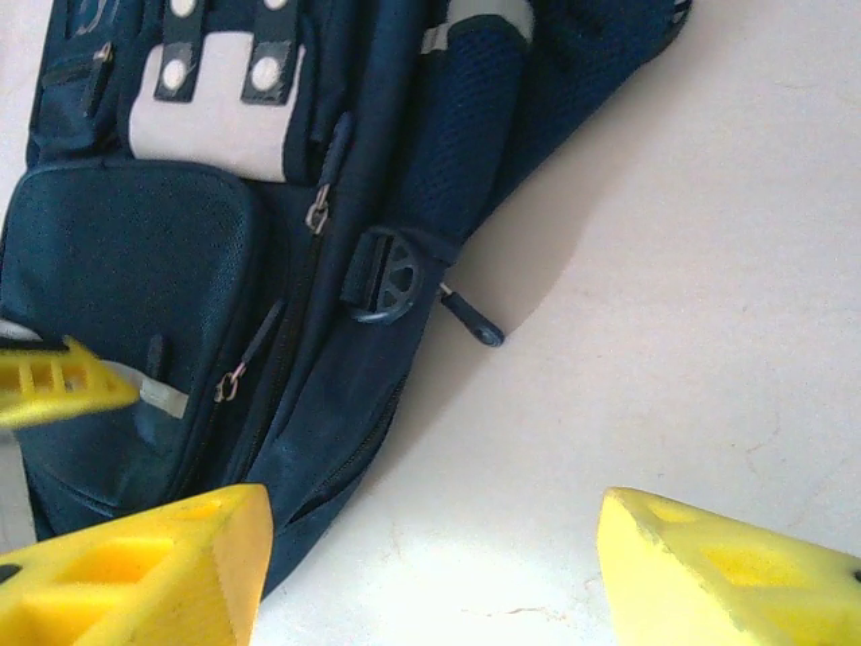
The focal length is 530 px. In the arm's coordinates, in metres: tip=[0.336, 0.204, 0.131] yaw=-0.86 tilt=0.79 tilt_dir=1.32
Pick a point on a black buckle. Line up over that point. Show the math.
Black buckle: pixel (390, 280)
Spot straight below the gripper: (593, 457)
Offset right in the image ~ -0.048 m
Offset up in the image ~ 0.060 m
Image right, in the arm's axes = (cos(yaw), sin(yaw)) = (cos(-0.86), sin(-0.86)) = (0.652, -0.758)
Image up, in the arm's axes = (-sin(yaw), cos(yaw)) = (0.758, 0.652)
Move = offset right * image right + offset up * image up = -0.048 * (0.652, -0.758) + 0.060 * (0.758, 0.652) = (0.014, 0.076) m
Goal = tip + move = (0.336, 0.204) + (0.014, 0.076) = (0.350, 0.280) m
Distance to move = sqrt(0.014**2 + 0.076**2) = 0.077 m
Already lined up (within 0.02 m)? 0.077 >= 0.02, so no
